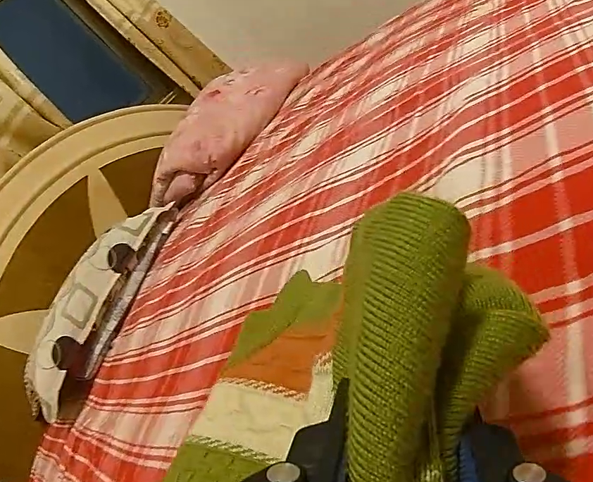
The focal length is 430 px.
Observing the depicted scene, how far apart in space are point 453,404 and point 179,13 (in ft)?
6.611

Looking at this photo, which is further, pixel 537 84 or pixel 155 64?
pixel 155 64

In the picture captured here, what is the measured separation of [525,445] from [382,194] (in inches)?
11.41

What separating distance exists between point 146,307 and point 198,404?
0.445 metres

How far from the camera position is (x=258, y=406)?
198 mm

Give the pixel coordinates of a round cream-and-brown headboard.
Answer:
(10, 271)

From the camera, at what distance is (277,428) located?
0.584ft

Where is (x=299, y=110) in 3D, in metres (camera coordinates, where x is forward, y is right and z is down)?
(0.982, -0.002, -0.302)

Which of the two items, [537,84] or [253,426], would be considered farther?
[537,84]

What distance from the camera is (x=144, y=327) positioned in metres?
0.739

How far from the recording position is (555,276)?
19.2 centimetres

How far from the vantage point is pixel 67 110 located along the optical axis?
56.62 inches

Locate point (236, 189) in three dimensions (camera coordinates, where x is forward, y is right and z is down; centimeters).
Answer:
(86.0, -12.1, -10.2)

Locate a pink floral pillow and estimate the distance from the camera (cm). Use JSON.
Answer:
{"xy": [228, 123], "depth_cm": 116.8}

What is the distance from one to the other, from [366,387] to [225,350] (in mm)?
370

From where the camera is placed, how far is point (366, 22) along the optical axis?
5.423 feet

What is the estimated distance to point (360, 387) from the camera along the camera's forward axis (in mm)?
90

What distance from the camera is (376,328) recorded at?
92mm

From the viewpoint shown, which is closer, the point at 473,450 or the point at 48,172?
the point at 473,450
